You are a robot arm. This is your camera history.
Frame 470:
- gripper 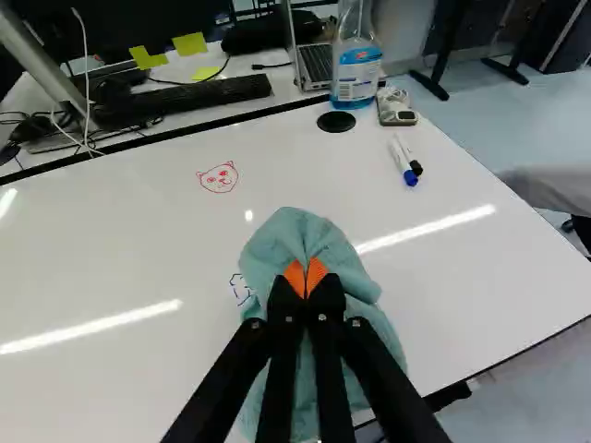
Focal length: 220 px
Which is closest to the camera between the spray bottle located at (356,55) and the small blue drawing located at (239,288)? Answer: I'd say the small blue drawing.
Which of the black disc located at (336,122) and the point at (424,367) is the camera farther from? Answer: Probably the black disc located at (336,122).
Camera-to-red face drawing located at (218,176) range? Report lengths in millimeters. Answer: It's about 436 mm away.
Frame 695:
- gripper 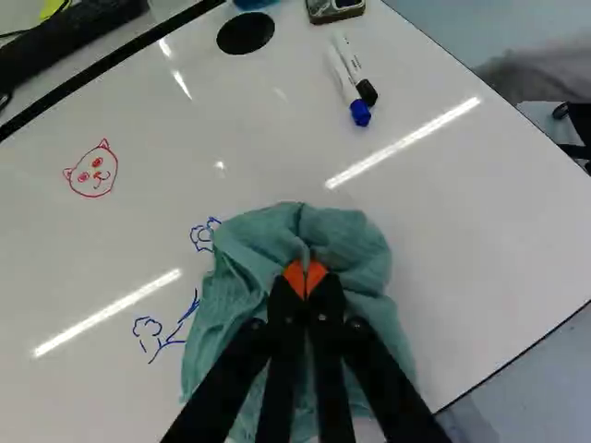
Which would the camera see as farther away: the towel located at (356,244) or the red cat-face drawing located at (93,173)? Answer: The red cat-face drawing, by depth.
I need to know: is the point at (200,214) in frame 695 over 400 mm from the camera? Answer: Nope
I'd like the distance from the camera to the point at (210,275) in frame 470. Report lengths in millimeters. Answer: Around 316 mm.
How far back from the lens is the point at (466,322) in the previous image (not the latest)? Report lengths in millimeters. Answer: The depth is 260 mm.
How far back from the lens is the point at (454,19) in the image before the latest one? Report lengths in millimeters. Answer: 1935 mm or so.
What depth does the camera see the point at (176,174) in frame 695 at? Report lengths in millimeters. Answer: The point at (176,174) in frame 695 sits about 274 mm away.
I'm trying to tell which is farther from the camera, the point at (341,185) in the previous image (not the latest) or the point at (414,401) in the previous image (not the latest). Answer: The point at (341,185) in the previous image (not the latest) lies farther out.
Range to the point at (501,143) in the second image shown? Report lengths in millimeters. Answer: The depth is 230 mm.
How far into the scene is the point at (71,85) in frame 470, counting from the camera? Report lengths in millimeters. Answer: Its depth is about 461 mm.
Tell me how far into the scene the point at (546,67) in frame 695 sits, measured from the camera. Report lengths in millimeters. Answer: Around 555 mm.
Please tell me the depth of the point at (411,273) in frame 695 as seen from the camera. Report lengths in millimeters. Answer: 208 mm or so.
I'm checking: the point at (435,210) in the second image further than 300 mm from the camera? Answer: Nope
